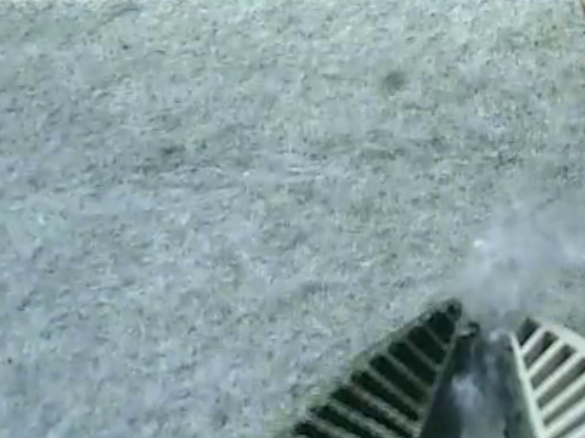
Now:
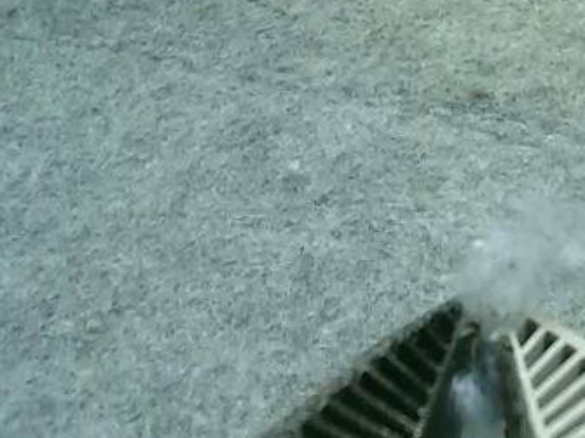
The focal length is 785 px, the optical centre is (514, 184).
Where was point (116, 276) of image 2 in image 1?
out of view
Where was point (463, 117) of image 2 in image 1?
[157, 177]
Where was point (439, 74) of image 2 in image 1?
[125, 140]
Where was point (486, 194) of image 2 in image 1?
[192, 248]
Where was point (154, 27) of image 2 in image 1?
out of view
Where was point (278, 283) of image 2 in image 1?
out of view
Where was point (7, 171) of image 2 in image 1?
out of view
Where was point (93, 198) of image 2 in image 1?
out of view
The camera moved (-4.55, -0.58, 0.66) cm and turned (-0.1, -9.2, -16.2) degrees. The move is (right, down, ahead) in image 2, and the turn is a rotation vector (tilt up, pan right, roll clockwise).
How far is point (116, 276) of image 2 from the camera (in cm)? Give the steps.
In image 1: out of view, so can't triangulate
Depth ≈ 22.4 cm
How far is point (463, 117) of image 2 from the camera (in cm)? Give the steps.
In image 1: (157, 177)
Lens distortion: small
With the camera's turn undone = (157, 177) rotated by (0.1, 9.2, 16.2) degrees = (313, 99)
Parallax in x = 313 - 463 = -150 px
Pixels from centre = 313 - 514 = -201 px
Depth = (focal length · move right - pixels from centre · move ahead) / parallax = (785 · (-4.55) - (-201) · 0.66) / (-150) = (-3571.75 - (-132.66)) / (-150) = -3439.09 / (-150) = 22.9 cm
